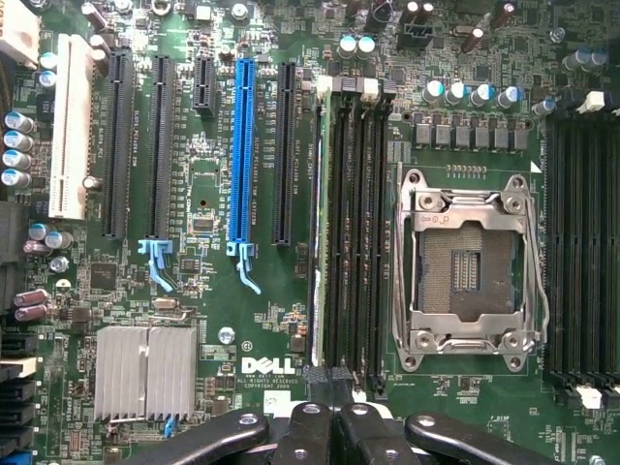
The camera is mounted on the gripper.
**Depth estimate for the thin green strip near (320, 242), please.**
190 millimetres

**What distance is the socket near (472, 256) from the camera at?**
197 millimetres

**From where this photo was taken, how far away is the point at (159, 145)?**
186 millimetres

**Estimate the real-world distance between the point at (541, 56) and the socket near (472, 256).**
116 millimetres

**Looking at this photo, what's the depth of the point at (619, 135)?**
204 millimetres

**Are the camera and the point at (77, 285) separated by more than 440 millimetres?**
no

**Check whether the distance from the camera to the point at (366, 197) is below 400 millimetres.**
yes

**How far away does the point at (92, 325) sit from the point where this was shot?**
186 millimetres

